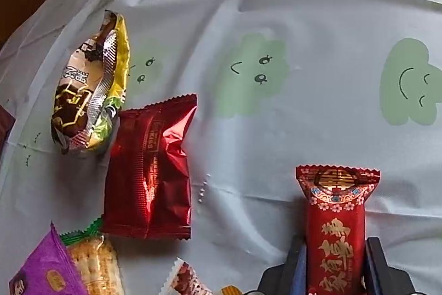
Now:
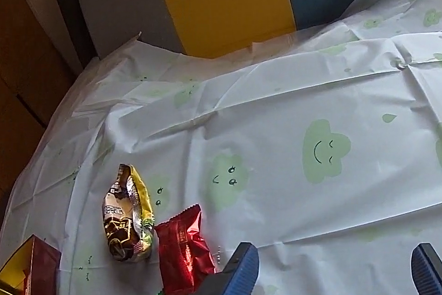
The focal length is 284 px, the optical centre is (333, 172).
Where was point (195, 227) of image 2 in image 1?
[178, 131]
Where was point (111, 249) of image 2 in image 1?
[53, 132]
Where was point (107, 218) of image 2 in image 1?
[63, 84]
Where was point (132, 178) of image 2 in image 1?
[116, 34]
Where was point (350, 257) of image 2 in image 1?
[418, 263]
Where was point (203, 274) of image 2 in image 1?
[168, 212]
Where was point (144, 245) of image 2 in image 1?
[92, 139]
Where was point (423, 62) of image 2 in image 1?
out of view
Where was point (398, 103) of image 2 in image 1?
out of view
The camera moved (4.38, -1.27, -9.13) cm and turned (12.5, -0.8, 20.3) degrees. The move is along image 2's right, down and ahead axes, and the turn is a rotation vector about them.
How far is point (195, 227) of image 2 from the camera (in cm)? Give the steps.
In image 1: (178, 131)
Lens distortion: too large to triangulate
Estimated depth ≈ 21.9 cm
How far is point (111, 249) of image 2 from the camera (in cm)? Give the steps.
In image 1: (53, 132)
Lens distortion: too large to triangulate
Estimated depth ≈ 19.5 cm
